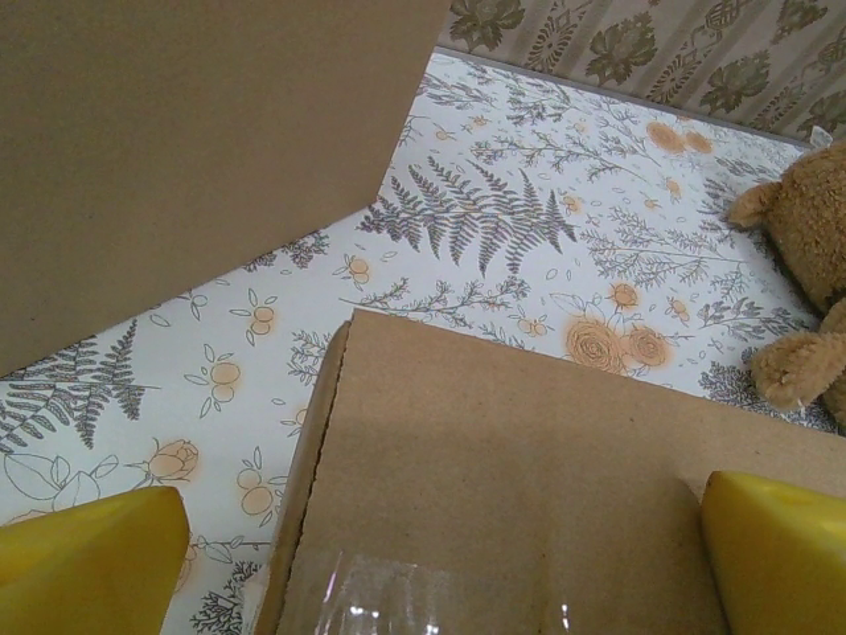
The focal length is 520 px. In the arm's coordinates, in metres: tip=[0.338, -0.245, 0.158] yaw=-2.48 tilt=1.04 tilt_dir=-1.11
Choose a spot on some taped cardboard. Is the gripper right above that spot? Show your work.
Taped cardboard: at (530, 475)
Spot straight below the gripper: (437, 507)
Gap right in the image ≈ 0.013 m
Gap up in the image ≈ 0.004 m
Image right, in the arm's axes = (cos(yaw), sin(yaw)) = (cos(-2.48), sin(-2.48)) = (-0.789, -0.614)
Image up, in the arm's axes = (-sin(yaw), cos(yaw)) = (0.614, -0.789)
Move = gap right × image right + gap up × image up = 0.013 × (-0.789, -0.614) + 0.004 × (0.614, -0.789) = (-0.008, -0.011) m
Goal = tip + move = (0.338, -0.245) + (-0.008, -0.011) = (0.330, -0.256) m
Distance to move = √((-0.008)² + (-0.011)²) = 0.014 m
Lined up (within 0.02 m)? 0.014 < 0.02, so yes
